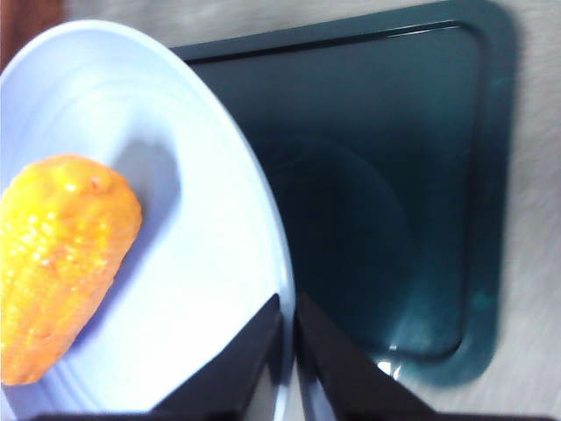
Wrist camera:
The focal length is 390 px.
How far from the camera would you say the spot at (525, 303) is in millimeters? ~158 millimeters
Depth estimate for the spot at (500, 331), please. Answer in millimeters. ~159 millimeters
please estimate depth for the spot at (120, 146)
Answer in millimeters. ~163 millimeters
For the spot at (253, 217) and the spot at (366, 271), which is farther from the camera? the spot at (366, 271)
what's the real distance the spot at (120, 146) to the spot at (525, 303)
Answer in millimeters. ~175 millimeters
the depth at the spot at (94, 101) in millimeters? ~160 millimeters
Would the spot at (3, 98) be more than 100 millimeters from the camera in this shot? yes
